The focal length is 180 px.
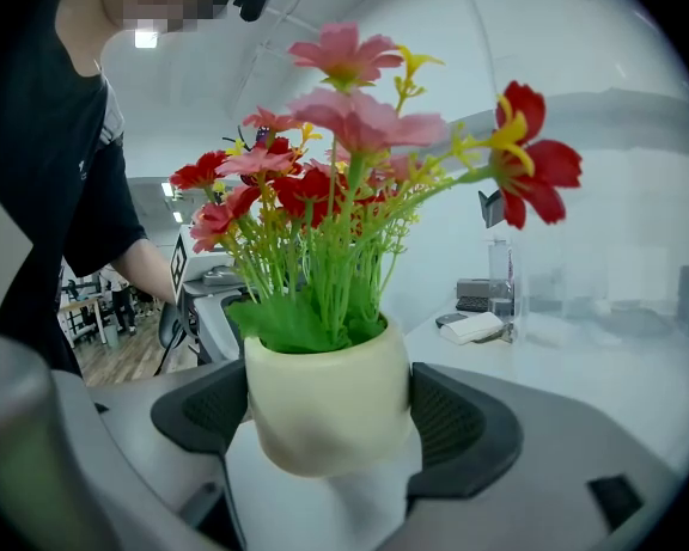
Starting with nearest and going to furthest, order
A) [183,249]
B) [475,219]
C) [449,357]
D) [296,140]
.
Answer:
[183,249] < [449,357] < [475,219] < [296,140]

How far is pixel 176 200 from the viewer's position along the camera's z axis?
120.82 inches

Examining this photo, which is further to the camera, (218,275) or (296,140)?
(296,140)

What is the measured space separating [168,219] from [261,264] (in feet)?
18.386

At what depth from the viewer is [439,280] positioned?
85.6cm

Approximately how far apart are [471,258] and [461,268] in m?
0.066

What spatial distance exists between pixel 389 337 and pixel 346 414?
0.035m

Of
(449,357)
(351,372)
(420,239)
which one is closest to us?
(351,372)

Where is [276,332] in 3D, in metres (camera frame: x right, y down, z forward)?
(-0.029, 0.025, 0.073)

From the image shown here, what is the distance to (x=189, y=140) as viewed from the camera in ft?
4.828

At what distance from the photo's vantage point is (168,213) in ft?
10.574

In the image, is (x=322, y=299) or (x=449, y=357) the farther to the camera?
(x=449, y=357)

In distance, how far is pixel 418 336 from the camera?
398 mm

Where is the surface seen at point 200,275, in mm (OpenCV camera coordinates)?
(-154, 0, 159)

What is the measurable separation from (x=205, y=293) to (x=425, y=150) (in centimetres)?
108.9

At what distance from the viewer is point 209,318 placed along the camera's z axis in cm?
12.1

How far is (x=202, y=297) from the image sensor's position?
0.139m

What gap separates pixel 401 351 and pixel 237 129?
310.8cm

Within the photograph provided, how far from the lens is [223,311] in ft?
0.439

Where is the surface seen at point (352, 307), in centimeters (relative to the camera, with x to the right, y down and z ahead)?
(0.4, 1.6, 8.8)

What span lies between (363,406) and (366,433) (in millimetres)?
15

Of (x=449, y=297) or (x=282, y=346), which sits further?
(x=449, y=297)

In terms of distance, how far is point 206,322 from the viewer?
116 mm
